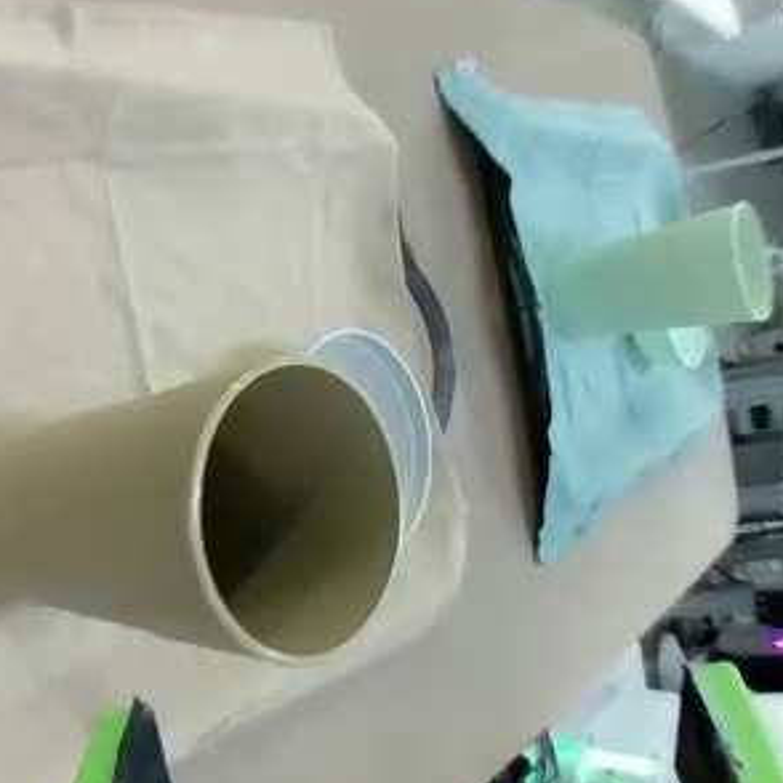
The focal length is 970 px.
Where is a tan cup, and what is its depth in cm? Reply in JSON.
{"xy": [182, 510], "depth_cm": 23.4}
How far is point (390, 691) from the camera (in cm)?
54.2
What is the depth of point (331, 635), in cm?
27.8
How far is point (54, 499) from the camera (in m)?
0.281
